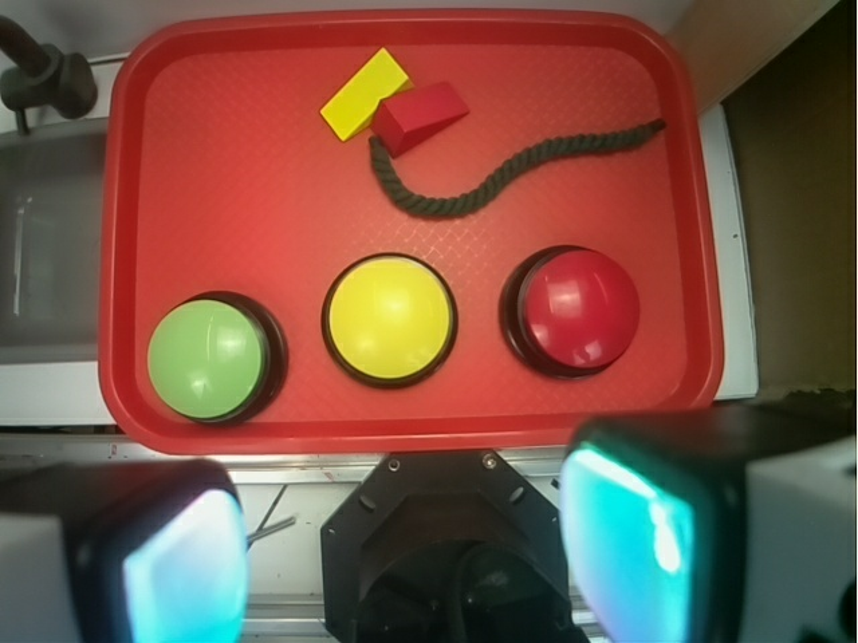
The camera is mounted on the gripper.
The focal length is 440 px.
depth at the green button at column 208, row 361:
25.0 centimeters
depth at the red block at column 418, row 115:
29.1 centimeters
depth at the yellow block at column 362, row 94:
29.5 centimeters
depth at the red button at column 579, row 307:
26.4 centimeters
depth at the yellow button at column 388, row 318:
25.9 centimeters
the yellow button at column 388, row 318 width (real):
7.8 centimeters
